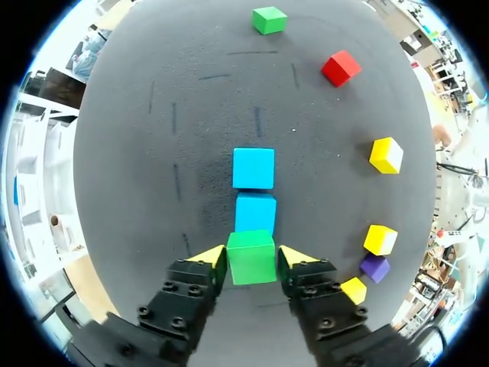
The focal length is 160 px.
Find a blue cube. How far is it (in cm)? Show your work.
Location: (254, 164)
Edges: (233, 168), (273, 168)
Span in pixels = 273 - 233 = 40 px
Actual span ≈ 3.0 cm
Depth = focal length · actual span / span in pixels = 160 · 3.0 / 40 = 12.0 cm
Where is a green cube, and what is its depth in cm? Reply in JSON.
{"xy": [250, 248], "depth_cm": 9.3}
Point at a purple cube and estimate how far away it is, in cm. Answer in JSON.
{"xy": [376, 267], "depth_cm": 13.7}
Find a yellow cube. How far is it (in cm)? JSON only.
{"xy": [380, 237], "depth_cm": 13.4}
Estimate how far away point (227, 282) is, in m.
0.158
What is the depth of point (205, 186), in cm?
14.8
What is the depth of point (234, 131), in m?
0.145
